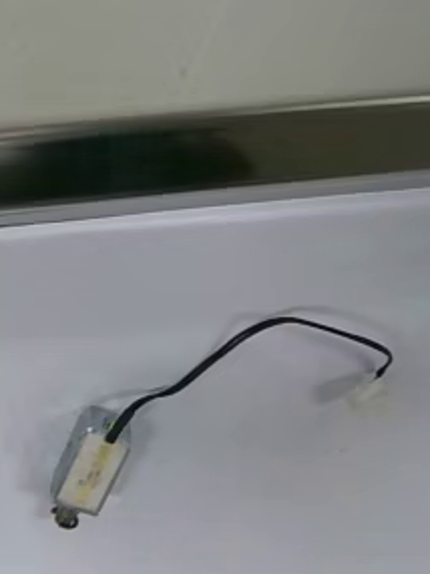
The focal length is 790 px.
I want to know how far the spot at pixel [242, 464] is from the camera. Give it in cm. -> I'd say 18.2 centimetres.
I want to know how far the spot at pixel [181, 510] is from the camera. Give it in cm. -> I'd say 18.3 centimetres.
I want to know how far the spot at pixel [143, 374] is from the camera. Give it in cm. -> I'd say 17.0 centimetres.
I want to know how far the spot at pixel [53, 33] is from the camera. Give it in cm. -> I'd say 14.6 centimetres.
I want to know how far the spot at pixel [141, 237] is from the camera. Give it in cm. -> I'd say 15.9 centimetres.
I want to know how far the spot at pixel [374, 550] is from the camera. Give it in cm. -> I'd say 19.7 centimetres.
